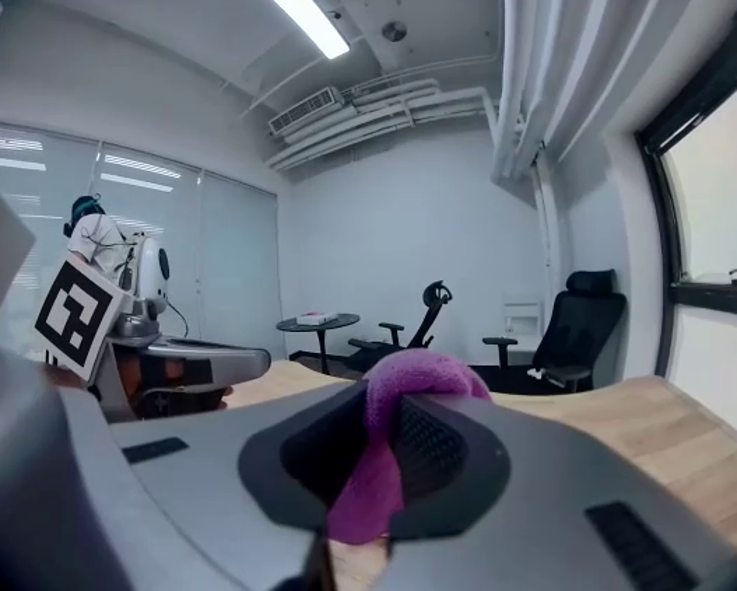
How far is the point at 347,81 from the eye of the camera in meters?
1.681

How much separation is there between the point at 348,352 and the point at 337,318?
29.28 inches

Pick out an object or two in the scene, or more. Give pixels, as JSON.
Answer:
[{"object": "cloth", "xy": [374, 482]}]

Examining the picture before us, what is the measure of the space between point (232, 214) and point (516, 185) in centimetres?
302.3

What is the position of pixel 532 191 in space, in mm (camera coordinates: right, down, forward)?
(1560, -976, 1548)

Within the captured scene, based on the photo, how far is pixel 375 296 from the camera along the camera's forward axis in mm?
2316

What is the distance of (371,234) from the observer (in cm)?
228.0

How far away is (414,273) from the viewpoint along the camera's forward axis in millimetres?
2119

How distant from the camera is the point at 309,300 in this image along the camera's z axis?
2669 mm

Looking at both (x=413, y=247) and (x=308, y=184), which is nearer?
(x=413, y=247)

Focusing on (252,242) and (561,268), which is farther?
(252,242)

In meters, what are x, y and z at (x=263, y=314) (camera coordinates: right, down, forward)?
(-1.301, 0.246, 2.498)

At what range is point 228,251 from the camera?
6.816 feet

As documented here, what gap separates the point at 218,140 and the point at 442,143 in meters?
2.494

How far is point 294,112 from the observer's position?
1693 millimetres

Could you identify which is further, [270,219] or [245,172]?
[270,219]

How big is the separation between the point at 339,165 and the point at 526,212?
223.2cm

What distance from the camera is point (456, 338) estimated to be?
6.604 feet
